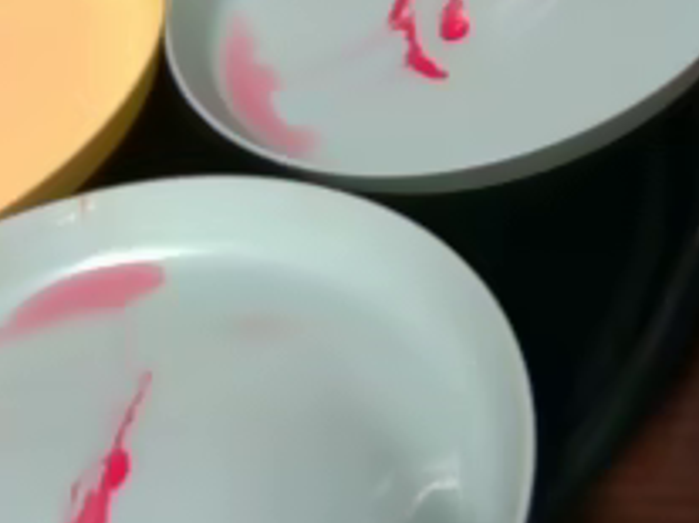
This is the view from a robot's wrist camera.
What's the range from the camera to the spot at pixel 457,86? Measure in millimetres. Roughly is fine. Number only.

301

Which has more distance from the camera: the spot at pixel 568,413 or the spot at pixel 457,207?

spot at pixel 457,207

Work out how far the spot at pixel 52,393 is from the camera's viewpoint. Measure in millimetres. Roughly is fine. Number only.

262

I want to know how far the spot at pixel 558,45 is from the camera. Measure in millimetres. Roughly is fine. Number only.

297

What's the range from the camera to the spot at pixel 616,406? Measure in millimetres. Roughly is fine. Number only.

241

Let me know the depth of the spot at pixel 214,399. Measure in millimetres. Roughly is fine. Number only.

250

Give the 3D distance separating the spot at pixel 616,406 and the spot at pixel 568,413. Measure in millimetres. Roughly is fine. Number only.

11

